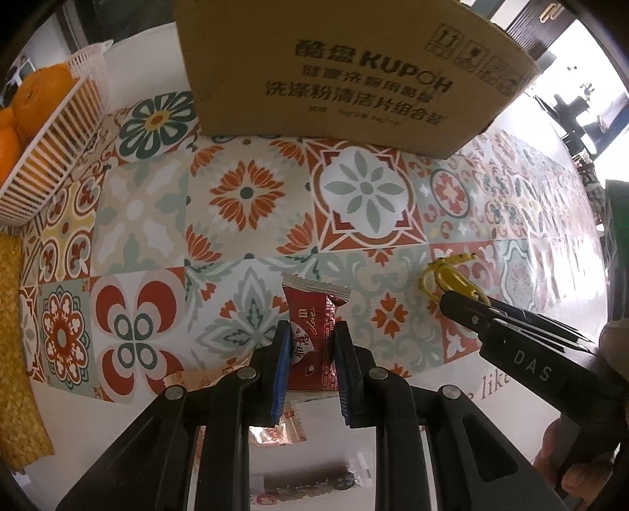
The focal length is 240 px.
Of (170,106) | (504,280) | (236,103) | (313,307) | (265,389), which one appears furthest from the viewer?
(504,280)

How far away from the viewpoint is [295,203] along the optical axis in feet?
0.55

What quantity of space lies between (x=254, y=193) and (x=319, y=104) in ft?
0.26

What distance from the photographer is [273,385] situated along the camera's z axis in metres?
0.08

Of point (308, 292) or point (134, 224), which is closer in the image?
point (308, 292)

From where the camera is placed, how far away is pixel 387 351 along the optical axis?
0.524ft

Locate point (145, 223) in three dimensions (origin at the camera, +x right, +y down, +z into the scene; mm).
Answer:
(-125, -33, 148)

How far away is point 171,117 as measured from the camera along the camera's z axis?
0.553ft

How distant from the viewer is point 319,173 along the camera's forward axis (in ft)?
0.58

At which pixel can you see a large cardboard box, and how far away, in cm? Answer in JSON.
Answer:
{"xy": [354, 79], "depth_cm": 11.6}

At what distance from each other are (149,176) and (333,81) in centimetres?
15.6

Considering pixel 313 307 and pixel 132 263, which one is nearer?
pixel 313 307

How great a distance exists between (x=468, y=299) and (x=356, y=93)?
15.4cm

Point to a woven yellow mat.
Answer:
(15, 334)

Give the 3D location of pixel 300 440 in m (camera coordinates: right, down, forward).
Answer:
(-0.007, 0.108, 0.122)

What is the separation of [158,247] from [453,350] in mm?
244

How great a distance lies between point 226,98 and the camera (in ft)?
0.42

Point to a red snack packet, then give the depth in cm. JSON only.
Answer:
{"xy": [314, 310], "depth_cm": 11.3}

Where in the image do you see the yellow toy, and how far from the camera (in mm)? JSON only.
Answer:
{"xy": [448, 272], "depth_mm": 153}

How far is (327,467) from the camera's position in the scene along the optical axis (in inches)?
5.28

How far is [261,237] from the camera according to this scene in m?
0.16
